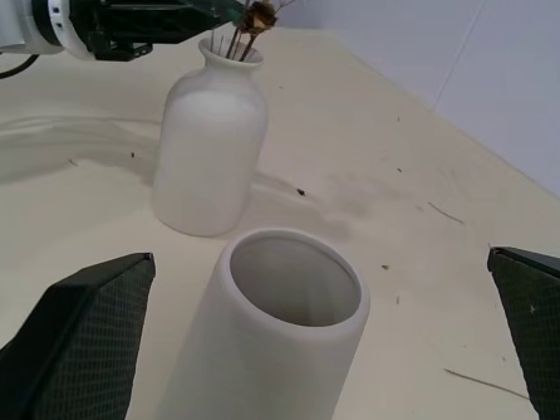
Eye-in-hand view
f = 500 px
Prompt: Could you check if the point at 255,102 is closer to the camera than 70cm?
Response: Yes

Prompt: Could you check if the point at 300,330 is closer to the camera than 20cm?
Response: Yes

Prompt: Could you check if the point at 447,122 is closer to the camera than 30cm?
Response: No

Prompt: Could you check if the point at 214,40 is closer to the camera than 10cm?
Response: No

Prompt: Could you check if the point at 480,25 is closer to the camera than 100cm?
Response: Yes

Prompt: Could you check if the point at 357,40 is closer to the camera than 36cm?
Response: No

